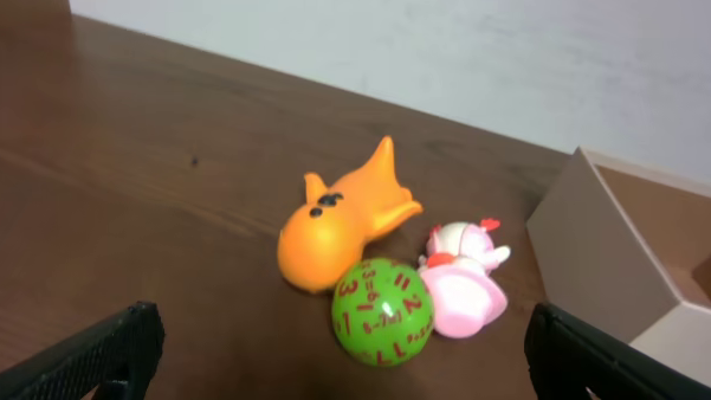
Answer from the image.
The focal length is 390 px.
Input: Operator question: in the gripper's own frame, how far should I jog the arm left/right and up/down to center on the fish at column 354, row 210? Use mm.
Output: Right: 12 millimetres, down: 62 millimetres.
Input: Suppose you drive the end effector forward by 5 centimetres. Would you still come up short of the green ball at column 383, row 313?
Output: Yes.
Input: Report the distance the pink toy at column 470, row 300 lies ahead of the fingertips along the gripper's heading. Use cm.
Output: 12.6 centimetres.
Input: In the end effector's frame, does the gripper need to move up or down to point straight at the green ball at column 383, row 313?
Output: Down.
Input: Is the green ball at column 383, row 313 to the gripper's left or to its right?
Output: Right.
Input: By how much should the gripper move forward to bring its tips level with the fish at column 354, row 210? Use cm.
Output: 16.7 centimetres.
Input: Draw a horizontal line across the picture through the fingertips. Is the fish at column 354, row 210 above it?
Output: Yes.
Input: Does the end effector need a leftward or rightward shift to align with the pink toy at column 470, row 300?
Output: Right.
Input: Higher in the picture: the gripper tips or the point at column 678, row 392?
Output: The gripper tips.
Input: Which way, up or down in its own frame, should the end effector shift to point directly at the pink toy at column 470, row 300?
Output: Down.
